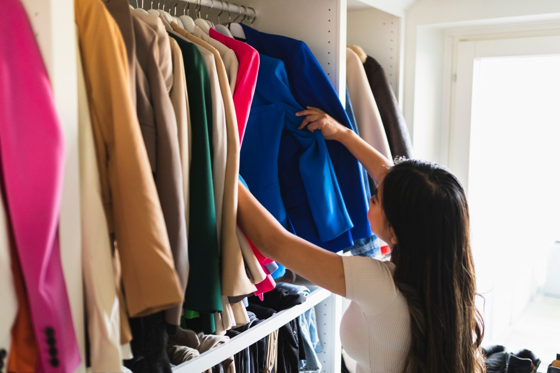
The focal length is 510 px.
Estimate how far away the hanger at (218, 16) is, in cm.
146.3
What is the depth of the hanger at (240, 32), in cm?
155.6
